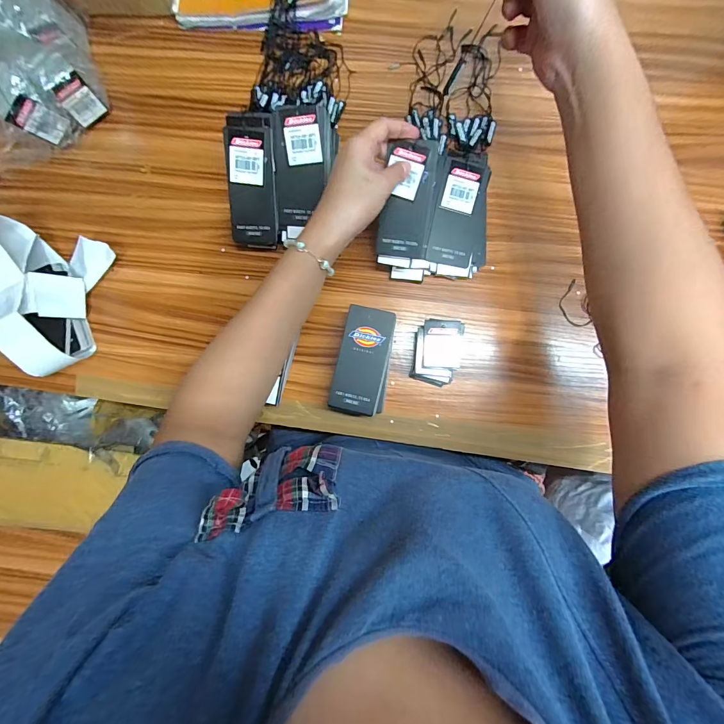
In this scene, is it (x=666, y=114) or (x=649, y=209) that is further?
(x=666, y=114)

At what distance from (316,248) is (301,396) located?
0.18 metres

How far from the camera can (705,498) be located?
0.591ft

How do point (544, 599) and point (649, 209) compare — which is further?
point (649, 209)

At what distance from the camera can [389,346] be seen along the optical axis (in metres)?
0.37

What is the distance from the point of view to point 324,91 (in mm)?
413

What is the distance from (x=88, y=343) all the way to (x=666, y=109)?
73.1 centimetres

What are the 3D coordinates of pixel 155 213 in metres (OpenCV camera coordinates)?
(-0.257, -0.184, 0.446)

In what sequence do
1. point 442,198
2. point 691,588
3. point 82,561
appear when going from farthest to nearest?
point 442,198 > point 82,561 > point 691,588

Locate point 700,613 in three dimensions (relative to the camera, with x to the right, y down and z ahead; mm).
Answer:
(152, 113, 161)

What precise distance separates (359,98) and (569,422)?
44.3cm

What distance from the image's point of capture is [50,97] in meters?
0.39

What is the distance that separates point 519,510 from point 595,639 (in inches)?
2.81

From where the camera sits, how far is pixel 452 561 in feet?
0.58

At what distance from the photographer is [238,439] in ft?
1.06

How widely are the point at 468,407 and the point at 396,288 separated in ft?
0.51

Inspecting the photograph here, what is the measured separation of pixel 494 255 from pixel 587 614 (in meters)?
0.34

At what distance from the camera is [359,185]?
307 millimetres

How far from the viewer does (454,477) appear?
0.850ft

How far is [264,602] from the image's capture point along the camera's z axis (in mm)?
168

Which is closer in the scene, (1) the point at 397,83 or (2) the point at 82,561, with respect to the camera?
(2) the point at 82,561

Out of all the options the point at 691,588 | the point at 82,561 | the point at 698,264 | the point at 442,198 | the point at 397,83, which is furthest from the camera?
the point at 397,83

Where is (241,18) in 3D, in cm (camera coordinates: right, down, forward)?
(-14.7, -41.8, 43.6)
